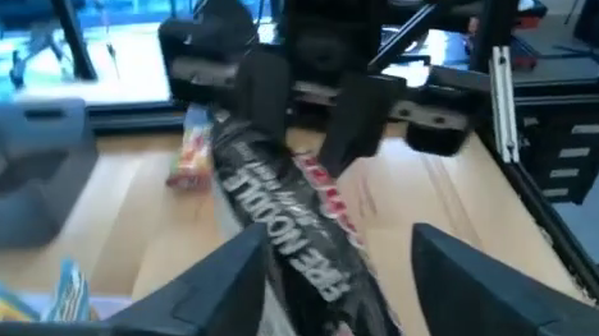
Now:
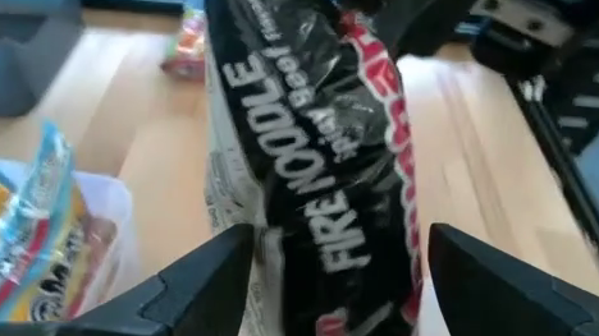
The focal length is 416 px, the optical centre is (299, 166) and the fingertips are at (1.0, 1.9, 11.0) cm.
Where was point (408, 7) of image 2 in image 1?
[338, 137]
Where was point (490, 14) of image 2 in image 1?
[405, 118]
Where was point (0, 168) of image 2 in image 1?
[28, 303]
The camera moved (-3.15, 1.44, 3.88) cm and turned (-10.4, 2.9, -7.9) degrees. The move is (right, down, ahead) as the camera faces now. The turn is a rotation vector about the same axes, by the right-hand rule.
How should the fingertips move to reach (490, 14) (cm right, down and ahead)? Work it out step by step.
Same point in image 1: (405, 118)
Lens distortion: small
Corrected for the turn = (405, 118) rotated by (10.4, -2.9, 7.9) degrees = (397, 55)
Disparity in x = 397 − 490 = -93 px
Pixels from centre = 397 − 299 = 98 px
Depth = (focal length × move right − pixels from centre × move ahead) ÷ disparity = (416 × (-3.15) − 98 × 3.88) ÷ (-93) = (-1310.4 − 380.24) ÷ (-93) = -1690.64 ÷ (-93) = 18.2 cm
Right of the camera ≈ 8.5 cm
Down from the camera ≈ -6.7 cm
From the fingertips = (right, down, depth) − fingertips = (8.5, -6.7, 18.2) − (1.0, 1.9, 11.0) = (7.5, -8.6, 7.2) cm
Between the fingers? no
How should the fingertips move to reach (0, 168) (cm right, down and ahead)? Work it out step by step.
Same point in image 1: (28, 303)
Lens distortion: small, but the point shifts too little to triangulate reliably
Depth by eye ≈ 25.8 cm
Right of the camera ≈ -18.8 cm
Down from the camera ≈ 0.1 cm
From the fingertips = (right, down, depth) − fingertips = (-18.8, 0.1, 25.8) − (1.0, 1.9, 11.0) = (-19.8, -1.8, 14.8) cm
Between the fingers? no
